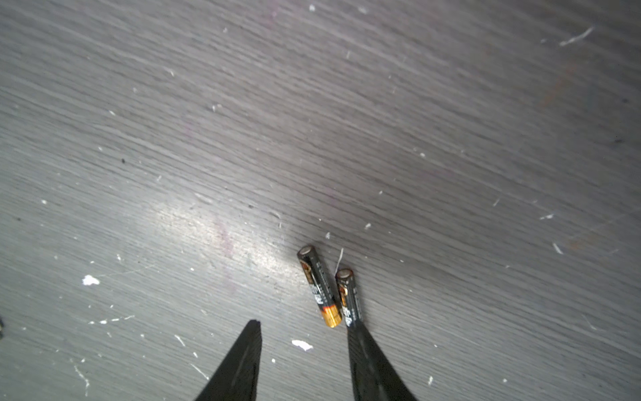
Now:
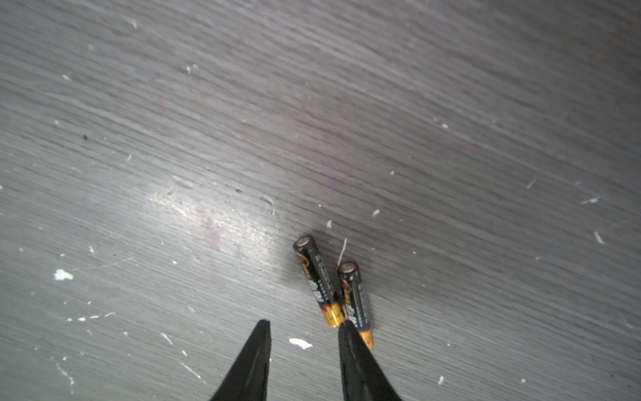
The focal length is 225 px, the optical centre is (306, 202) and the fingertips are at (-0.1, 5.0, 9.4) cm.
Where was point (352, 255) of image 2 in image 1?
[348, 263]
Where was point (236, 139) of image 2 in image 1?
[250, 163]
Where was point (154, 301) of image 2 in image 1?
[170, 305]
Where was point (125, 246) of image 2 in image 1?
[149, 254]
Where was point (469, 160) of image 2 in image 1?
[443, 182]
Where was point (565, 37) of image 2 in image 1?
[513, 88]
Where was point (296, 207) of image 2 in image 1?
[299, 221]
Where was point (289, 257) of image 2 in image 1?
[294, 265]
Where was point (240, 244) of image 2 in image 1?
[250, 253]
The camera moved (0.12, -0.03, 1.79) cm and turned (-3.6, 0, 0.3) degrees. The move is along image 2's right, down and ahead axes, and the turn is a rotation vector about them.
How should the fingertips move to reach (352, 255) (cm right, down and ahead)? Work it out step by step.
Same point in image 1: (348, 263)
Lens distortion: small
Corrected for the turn = (348, 263) rotated by (3.6, 0, -0.3) degrees = (348, 248)
Shift in y = 248 - 255 = -7 px, too small to triangulate
Estimated depth ~ 10.8 cm
Right of the camera = (x - centre x) * depth / focal length = (352 - 306) * 10.8 / 225 = 2.2 cm
Down from the camera = (y - centre y) * depth / focal length = (255 - 202) * 10.8 / 225 = 2.5 cm
Offset = (right, down, depth) - fingertips = (2.2, 2.5, 10.8) - (-0.1, 5.0, 9.4) = (2.3, -2.5, 1.4) cm
Is that point where the fingertips would close? no
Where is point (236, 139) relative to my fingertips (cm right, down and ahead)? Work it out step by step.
Same point in image 1: (250, 163)
Lens distortion: small
Corrected for the turn = (250, 163) rotated by (3.6, 0, -0.3) degrees = (249, 149)
Shift in x = 249 - 236 = 13 px
Pixels from centre = 249 - 306 = -57 px
Depth = (focal length * move right - pixels from centre * move ahead) / shift = (225 * 0.12 - (-57) * 1.79) / 13 = (27 - (-102.03)) / 13 = 129.03 / 13 = 9.9 cm
Right of the camera ~ -3.1 cm
Down from the camera ~ -2.6 cm
Offset = (right, down, depth) - fingertips = (-3.1, -2.6, 9.9) - (-0.1, 5.0, 9.4) = (-3.0, -7.6, 0.5) cm
Is that point where the fingertips would close? no
